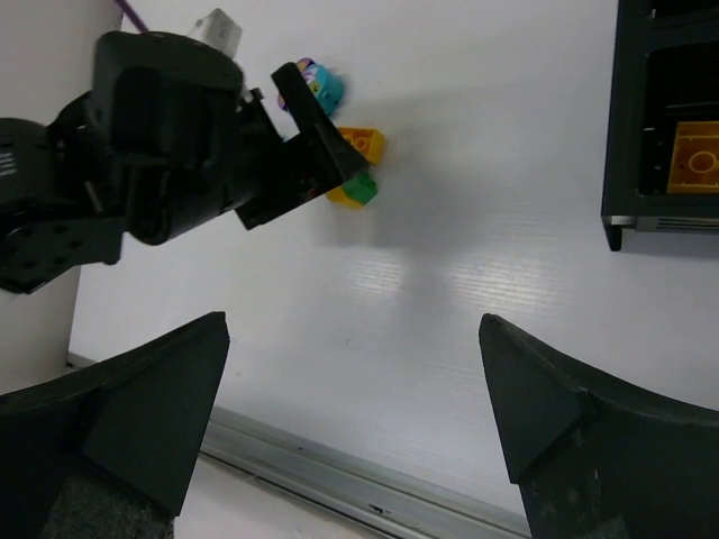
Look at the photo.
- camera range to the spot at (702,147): 260 millimetres
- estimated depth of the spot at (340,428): 443 millimetres
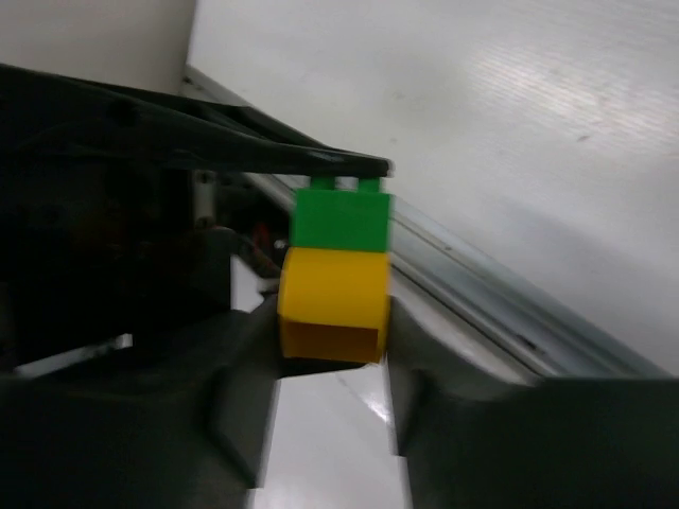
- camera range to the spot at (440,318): 371 millimetres
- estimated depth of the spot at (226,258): 190 millimetres
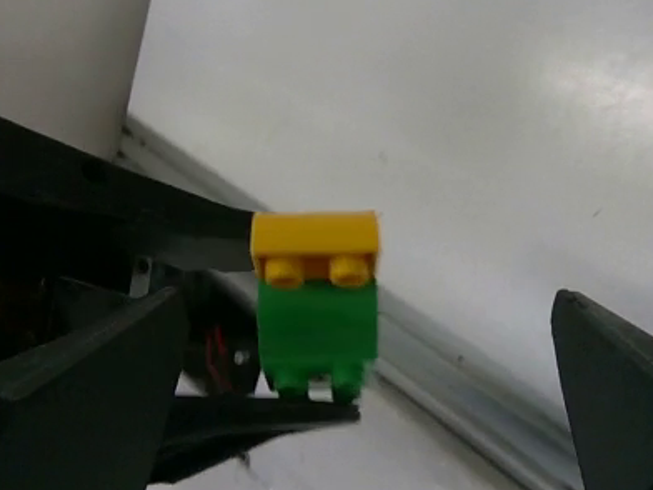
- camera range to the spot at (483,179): 399 millimetres
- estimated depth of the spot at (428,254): 431 millimetres
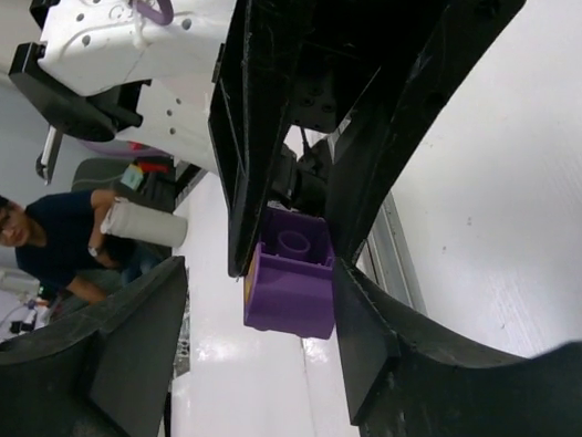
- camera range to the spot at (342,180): 181 millimetres
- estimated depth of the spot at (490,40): 137 millimetres
